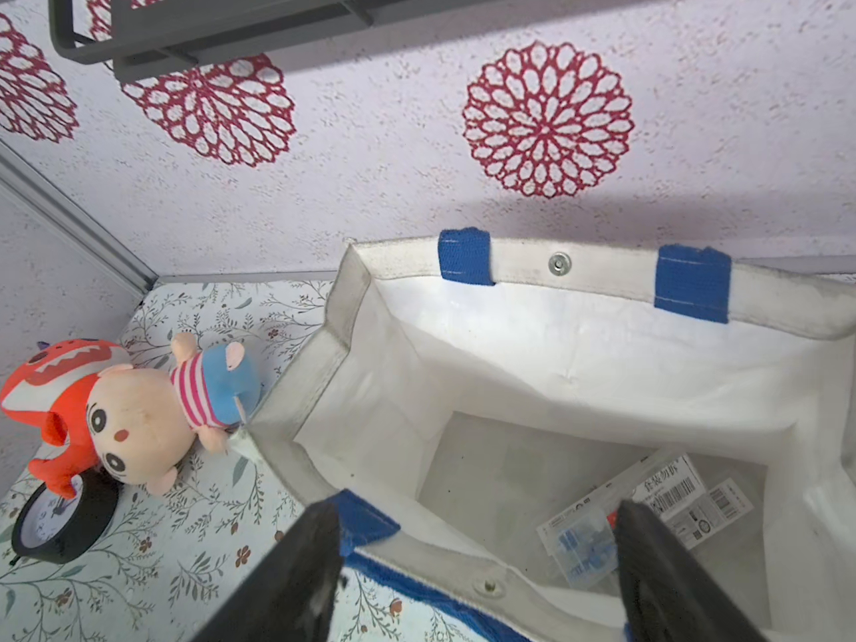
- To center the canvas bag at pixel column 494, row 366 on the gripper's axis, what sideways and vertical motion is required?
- 1.0 centimetres to the right, then 12.2 centimetres down
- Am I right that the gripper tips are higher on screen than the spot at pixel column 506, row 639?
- yes
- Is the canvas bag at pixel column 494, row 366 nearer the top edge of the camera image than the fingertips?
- yes
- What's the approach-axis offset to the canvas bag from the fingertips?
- about 21.5 centimetres
